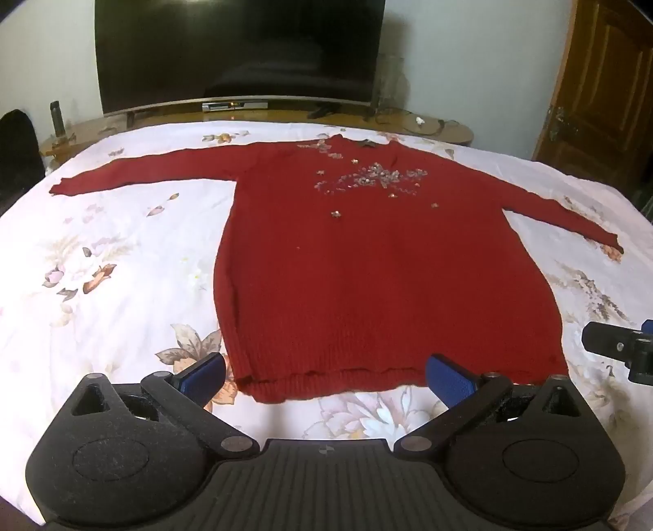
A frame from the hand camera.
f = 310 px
### Is the dark red knitted sweater located at (367, 262) less than 40 cm from the camera?
1: No
2: Yes
2

### What is the depth value of the white bedsheet located at (106, 253)?
1: 92 cm
2: 163 cm
3: 29 cm
4: 52 cm
3

### How much distance separates the camera from the surface at (116, 248)?
1: 74 cm
2: 47 cm
3: 30 cm
3

